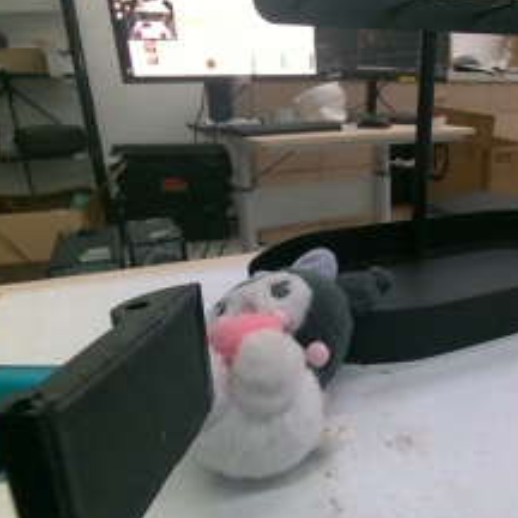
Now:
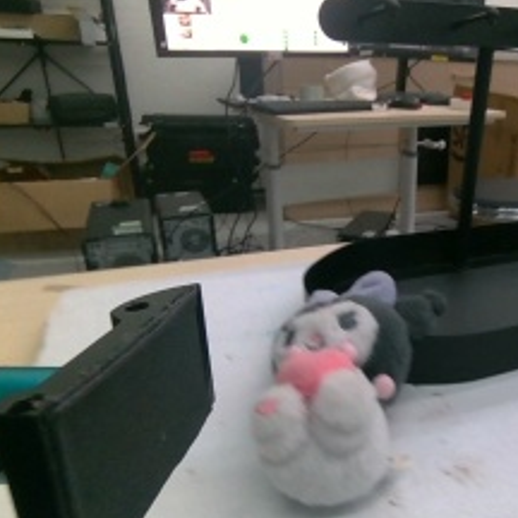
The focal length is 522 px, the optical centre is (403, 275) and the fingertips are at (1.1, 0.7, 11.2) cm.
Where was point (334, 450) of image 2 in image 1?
[256, 412]
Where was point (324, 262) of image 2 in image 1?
[273, 250]
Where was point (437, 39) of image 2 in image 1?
[379, 24]
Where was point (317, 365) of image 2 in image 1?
[240, 327]
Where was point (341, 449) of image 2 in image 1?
[264, 411]
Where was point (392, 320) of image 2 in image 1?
[329, 290]
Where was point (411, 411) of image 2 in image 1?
[356, 388]
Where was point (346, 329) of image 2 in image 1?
[278, 298]
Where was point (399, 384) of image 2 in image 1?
[335, 353]
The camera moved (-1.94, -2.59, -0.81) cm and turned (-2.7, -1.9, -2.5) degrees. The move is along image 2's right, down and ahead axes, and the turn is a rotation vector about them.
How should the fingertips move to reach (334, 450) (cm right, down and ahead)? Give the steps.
Match in image 1: (256, 412)
Lens distortion: small
Without the rotation = (256, 412) rotated by (2.7, 1.9, 2.5) degrees = (271, 379)
Parallax in y = 379 - 450 = -71 px
Pixels from centre = 379 - 275 = 104 px
Depth = (focal length * move down - pixels from centre * move ahead) / parallax = (522 * (-2.59) - 104 * (-0.81)) / (-71) = (-1351.98 - (-84.24)) / (-71) = -1267.74 / (-71) = 17.9 cm
Right of the camera = (x - centre x) * depth / focal length = (334 - 403) * 17.9 / 522 = -2.4 cm
Down from the camera = (y - centre y) * depth / focal length = (450 - 275) * 17.9 / 522 = 6.0 cm
From the fingertips = (right, down, depth) - fingertips = (-2.4, 6.0, 17.9) - (1.1, 0.7, 11.2) = (-3.5, 5.3, 6.7) cm
Would closing now pinch that exact spot? no
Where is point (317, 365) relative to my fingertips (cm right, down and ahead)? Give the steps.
Match in image 1: (240, 327)
Lens distortion: small
Without the rotation = (240, 327) rotated by (2.7, 1.9, 2.5) degrees = (258, 295)
Parallax in y = 295 - 365 = -70 px
Pixels from centre = 295 - 275 = 20 px
Depth = (focal length * move down - pixels from centre * move ahead) / parallax = (522 * (-2.59) - 20 * (-0.81)) / (-70) = (-1351.98 - (-16.2)) / (-70) = -1335.78 / (-70) = 19.1 cm
Right of the camera = (x - centre x) * depth / focal length = (317 - 403) * 19.1 / 522 = -3.1 cm
Down from the camera = (y - centre y) * depth / focal length = (365 - 275) * 19.1 / 522 = 3.3 cm
From the fingertips = (right, down, depth) - fingertips = (-3.1, 3.3, 19.1) - (1.1, 0.7, 11.2) = (-4.2, 2.6, 7.9) cm
Would closing now pinch that exact spot? no
